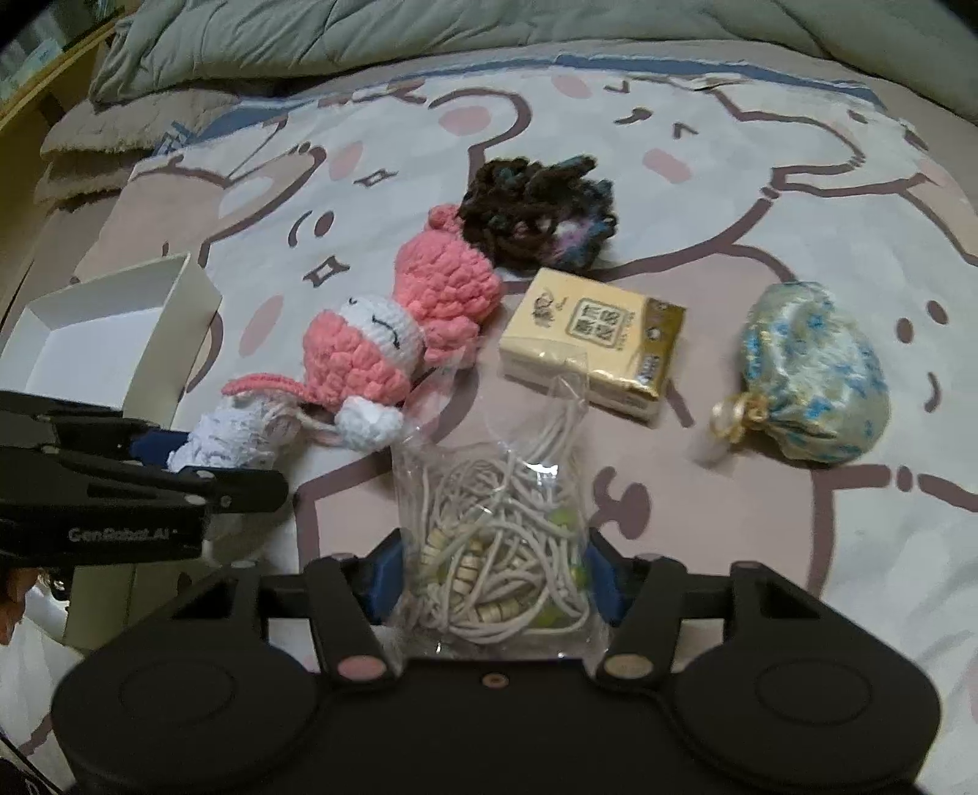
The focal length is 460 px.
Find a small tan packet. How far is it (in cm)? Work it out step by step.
Location: (623, 332)
Endpoints: (512, 316), (668, 365)
Size in the image = sqrt((668 - 512)**2 + (365 - 316)**2) = 164 px
Real size ~ 7.1 cm
Distance = focal length * real size / size in the image = 460 * 7.1 / 164 = 19.9 cm
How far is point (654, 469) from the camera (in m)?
0.184
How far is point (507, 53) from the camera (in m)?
0.410
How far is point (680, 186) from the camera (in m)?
0.261
